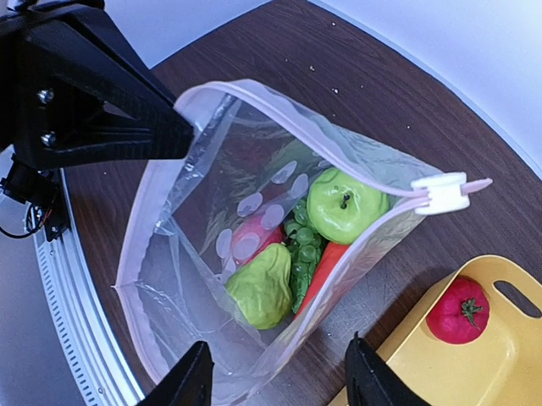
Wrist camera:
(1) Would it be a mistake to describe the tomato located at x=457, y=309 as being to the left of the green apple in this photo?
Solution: Yes
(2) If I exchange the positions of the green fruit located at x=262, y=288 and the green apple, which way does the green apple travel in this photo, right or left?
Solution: Left
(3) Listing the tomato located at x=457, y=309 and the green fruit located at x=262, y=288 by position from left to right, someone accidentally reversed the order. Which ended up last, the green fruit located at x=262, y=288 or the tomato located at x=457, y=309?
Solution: The green fruit
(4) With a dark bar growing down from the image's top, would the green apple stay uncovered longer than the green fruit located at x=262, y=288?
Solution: No
